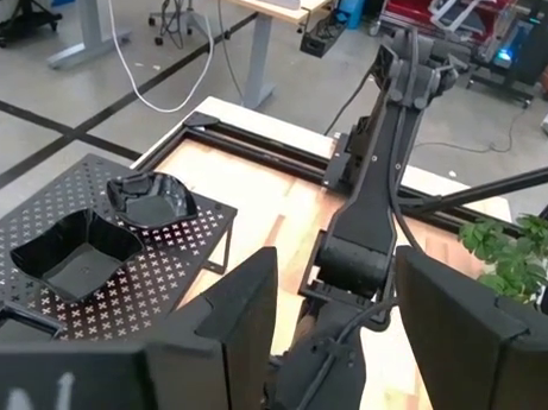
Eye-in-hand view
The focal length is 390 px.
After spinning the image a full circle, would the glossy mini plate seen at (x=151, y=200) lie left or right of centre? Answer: Left.
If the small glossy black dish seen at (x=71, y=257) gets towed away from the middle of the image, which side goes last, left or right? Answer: Right.
